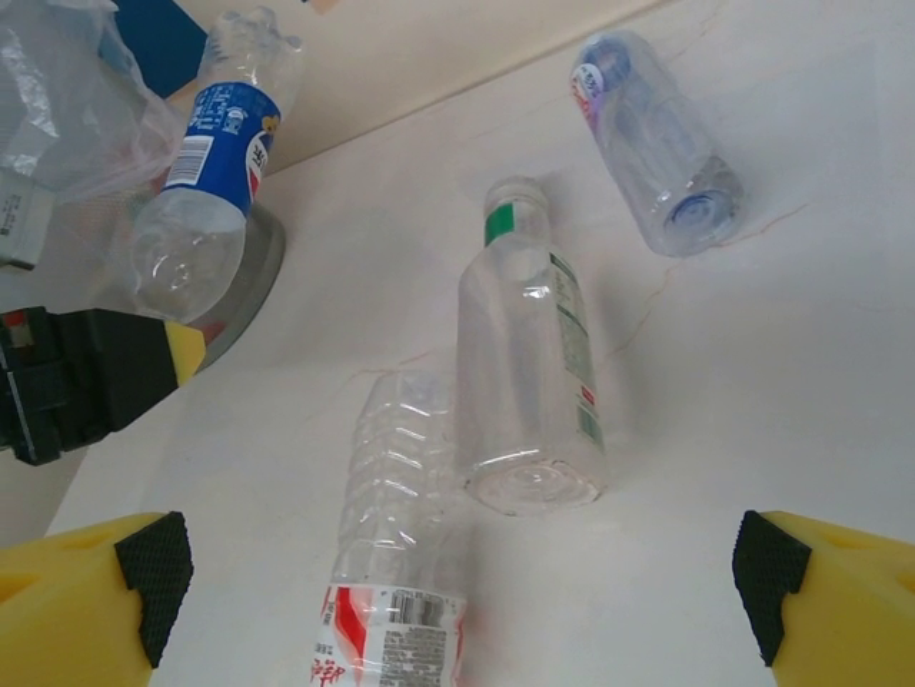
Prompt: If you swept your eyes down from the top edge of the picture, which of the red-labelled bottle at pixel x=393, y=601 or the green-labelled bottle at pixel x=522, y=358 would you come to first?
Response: The green-labelled bottle.

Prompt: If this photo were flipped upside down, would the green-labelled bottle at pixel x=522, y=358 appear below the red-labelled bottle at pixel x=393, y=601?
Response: Yes.

